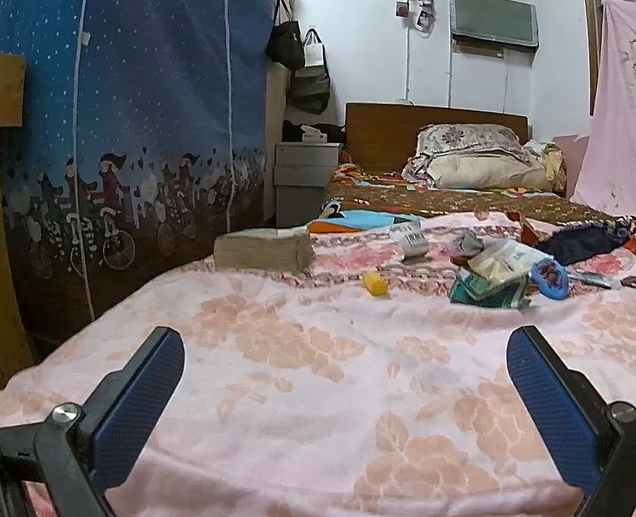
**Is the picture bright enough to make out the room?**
Yes, the room is evenly lit, though fine details look a bit soft and grainy.

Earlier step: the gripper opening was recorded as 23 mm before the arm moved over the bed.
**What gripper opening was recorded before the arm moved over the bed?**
23 mm

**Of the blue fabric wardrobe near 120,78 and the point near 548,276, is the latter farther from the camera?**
No

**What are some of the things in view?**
There are beds with patterned covers, pillows, a grey set of drawers, hanging bags, a blue printed cover and some small items on the bedding.

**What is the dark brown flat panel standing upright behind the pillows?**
It is the headboard of a bed.

